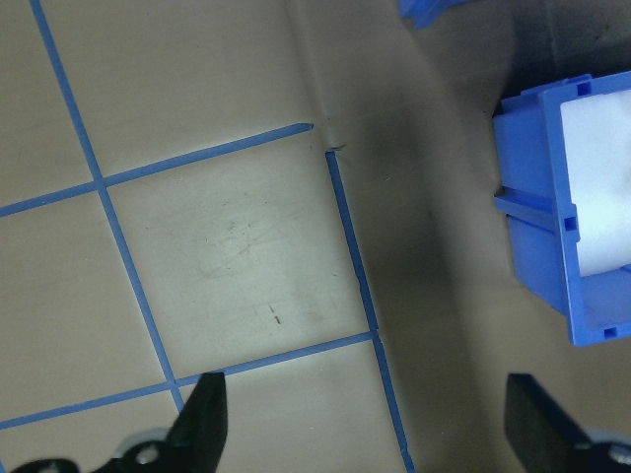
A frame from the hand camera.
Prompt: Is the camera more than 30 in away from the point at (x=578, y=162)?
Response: No

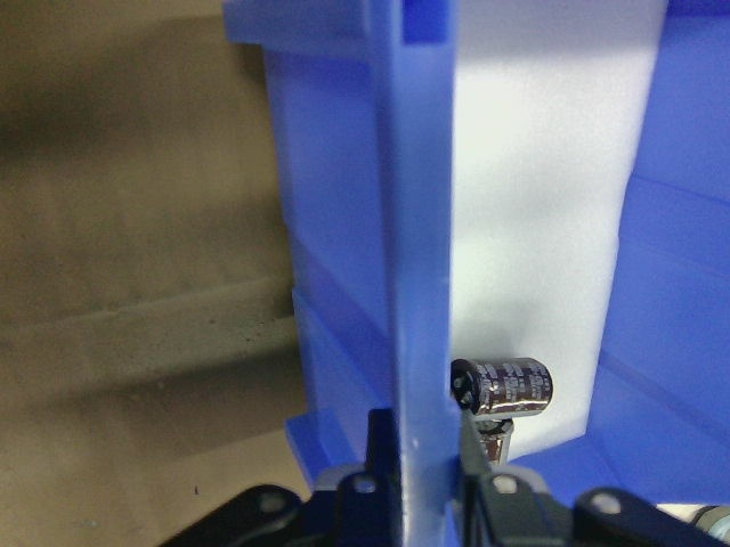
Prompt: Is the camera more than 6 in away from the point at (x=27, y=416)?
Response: Yes

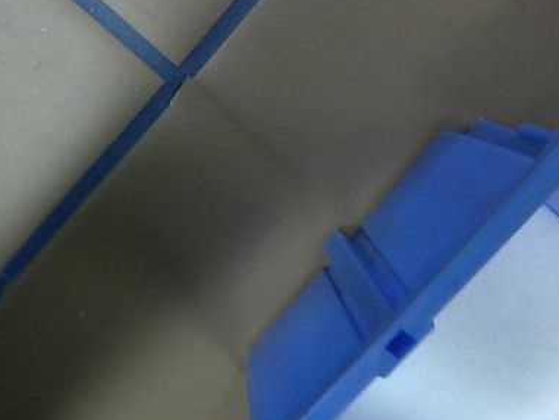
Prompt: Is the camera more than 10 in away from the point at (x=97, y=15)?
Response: Yes

